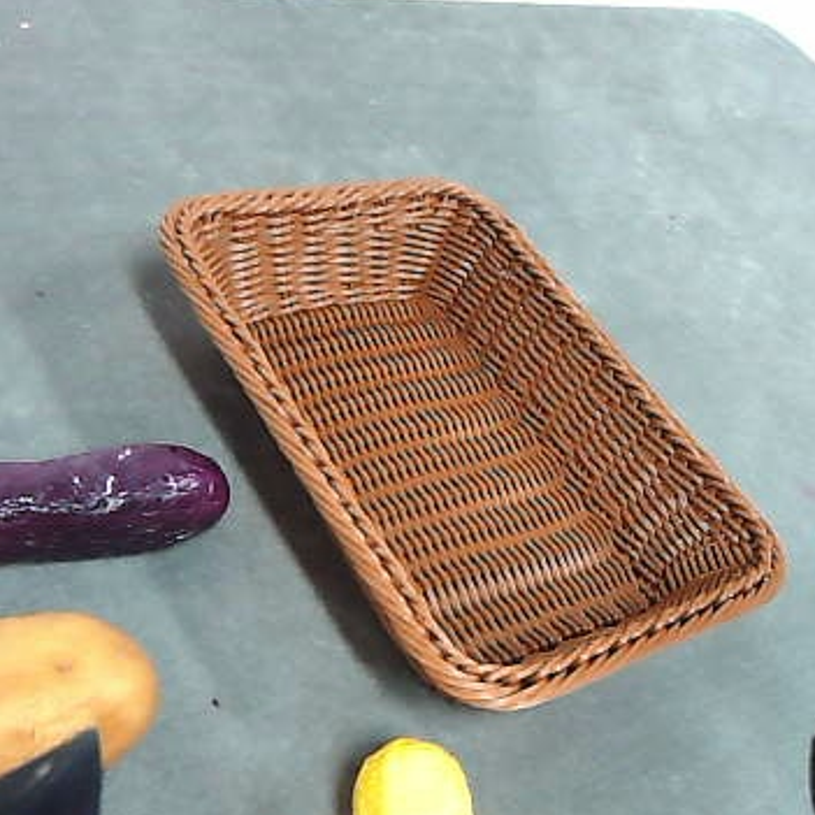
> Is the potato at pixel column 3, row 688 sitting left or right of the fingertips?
left
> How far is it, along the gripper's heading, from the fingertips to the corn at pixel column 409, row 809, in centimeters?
19.7
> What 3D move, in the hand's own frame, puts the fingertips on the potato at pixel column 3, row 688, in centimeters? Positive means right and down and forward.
(-14.3, 8.5, 18.0)
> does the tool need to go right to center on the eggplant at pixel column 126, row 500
no
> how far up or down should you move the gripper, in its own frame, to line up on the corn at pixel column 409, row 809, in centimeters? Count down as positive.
14.1
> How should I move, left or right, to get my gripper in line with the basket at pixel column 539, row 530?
right
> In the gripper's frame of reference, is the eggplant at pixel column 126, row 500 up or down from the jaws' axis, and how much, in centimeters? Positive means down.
5.6
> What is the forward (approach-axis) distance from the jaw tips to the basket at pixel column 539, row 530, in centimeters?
37.4
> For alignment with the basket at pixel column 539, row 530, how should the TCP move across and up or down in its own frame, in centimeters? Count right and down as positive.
(3.9, 10.1)
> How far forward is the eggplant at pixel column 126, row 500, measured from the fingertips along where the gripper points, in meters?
0.283
